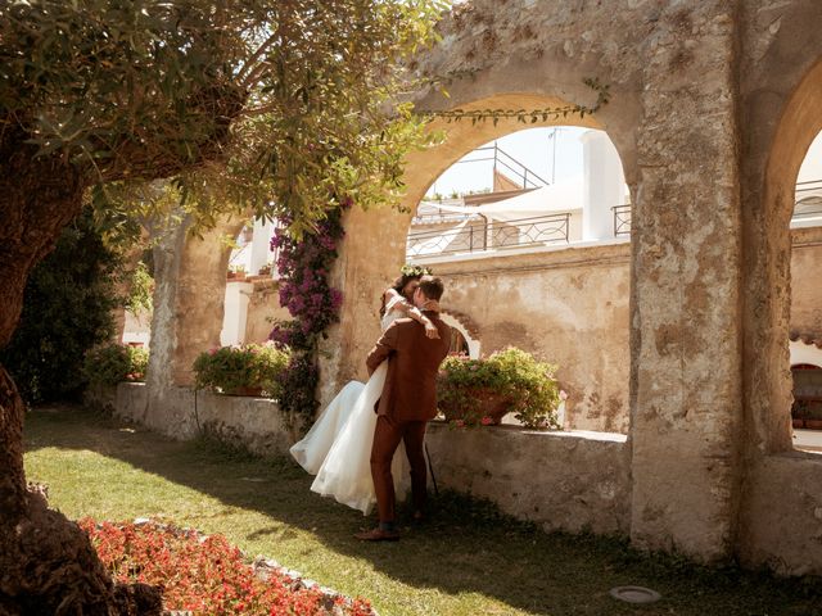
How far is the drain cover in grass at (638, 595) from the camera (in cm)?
383.2
